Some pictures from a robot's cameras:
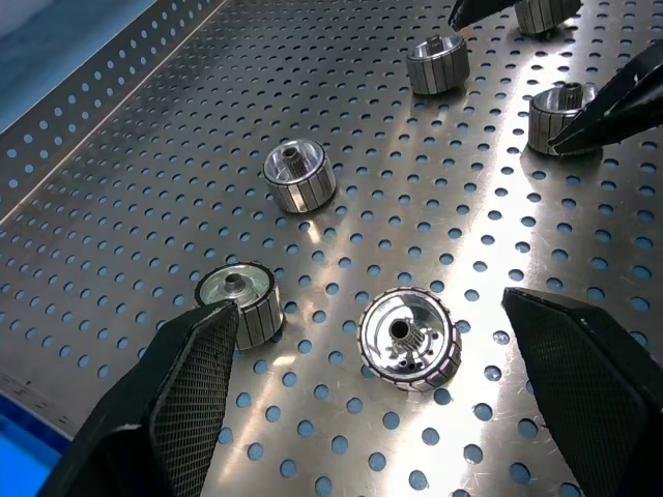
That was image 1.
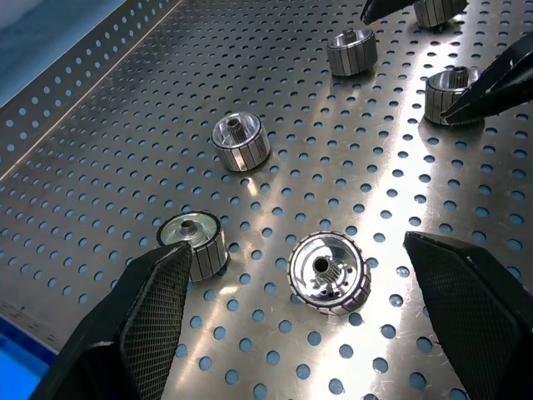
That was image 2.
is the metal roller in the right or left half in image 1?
right
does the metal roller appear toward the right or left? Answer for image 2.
right
